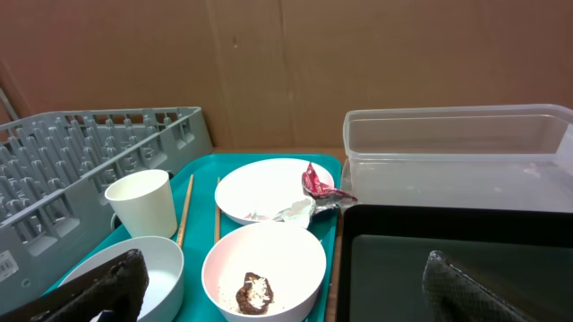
Relative to the jaws, the side-to-side position of the white cup is one hundred seventy-seven millimetres to the left.
Taken left-right from the claw, the bowl at 273,249 is located thirteen millimetres to the left.
The side offset from the fingertips to the plate at 261,187 works out to forty millimetres to the left.
Judging by eye, the white cup is three hundred sixty-four millimetres from the camera.
